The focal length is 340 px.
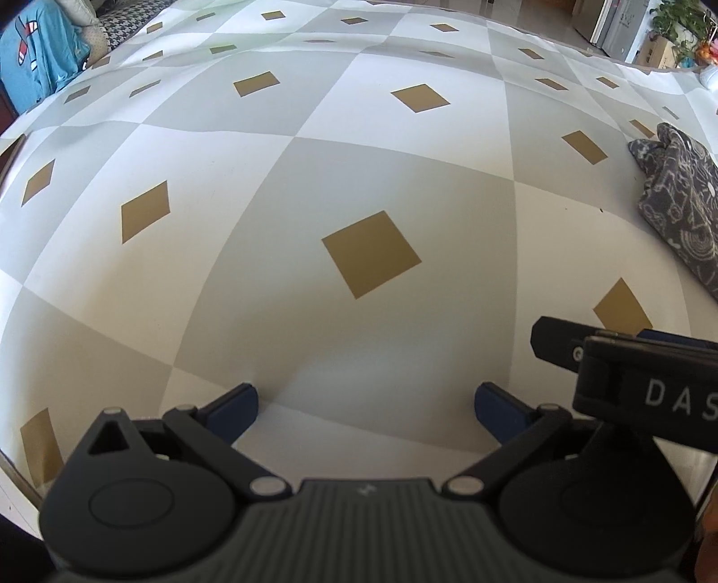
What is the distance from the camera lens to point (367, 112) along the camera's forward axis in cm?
24.8

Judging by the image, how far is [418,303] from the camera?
171mm

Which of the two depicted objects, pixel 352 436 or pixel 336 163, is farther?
pixel 336 163

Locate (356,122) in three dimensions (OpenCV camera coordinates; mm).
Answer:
(-8, -150, 241)

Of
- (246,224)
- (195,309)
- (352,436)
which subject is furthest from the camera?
(246,224)

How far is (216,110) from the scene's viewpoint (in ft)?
0.827

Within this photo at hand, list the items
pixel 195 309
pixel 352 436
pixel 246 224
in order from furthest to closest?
pixel 246 224 > pixel 195 309 > pixel 352 436

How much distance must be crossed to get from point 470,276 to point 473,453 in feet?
0.307

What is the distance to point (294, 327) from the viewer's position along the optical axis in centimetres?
16.4

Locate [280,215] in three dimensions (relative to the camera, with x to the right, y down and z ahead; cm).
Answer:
(-5.2, -5.7, 19.5)

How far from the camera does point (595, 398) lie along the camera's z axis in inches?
2.54

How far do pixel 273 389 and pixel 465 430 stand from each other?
0.300ft

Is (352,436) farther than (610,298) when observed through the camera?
No

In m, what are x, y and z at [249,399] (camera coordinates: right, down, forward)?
(-0.047, 0.037, 0.127)

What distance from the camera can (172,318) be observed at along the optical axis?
0.164 m

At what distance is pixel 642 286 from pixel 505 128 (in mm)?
176

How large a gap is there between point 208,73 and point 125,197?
20.6cm

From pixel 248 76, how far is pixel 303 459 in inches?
14.39

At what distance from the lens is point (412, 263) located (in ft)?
0.595

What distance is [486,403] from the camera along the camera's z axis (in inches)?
5.03

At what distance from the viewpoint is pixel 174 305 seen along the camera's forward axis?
6.57 inches

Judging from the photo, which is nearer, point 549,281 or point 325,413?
point 325,413
